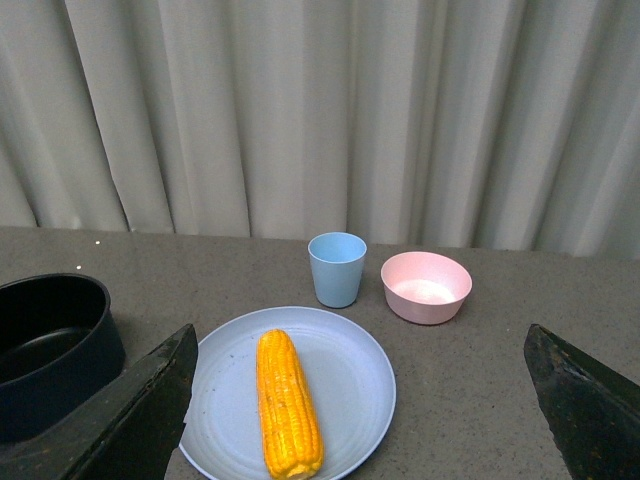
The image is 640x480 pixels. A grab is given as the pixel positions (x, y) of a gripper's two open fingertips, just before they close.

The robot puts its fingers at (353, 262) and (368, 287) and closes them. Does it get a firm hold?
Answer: Yes

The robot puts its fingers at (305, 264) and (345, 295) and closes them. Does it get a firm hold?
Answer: Yes

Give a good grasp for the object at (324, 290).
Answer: [[301, 274], [369, 282]]

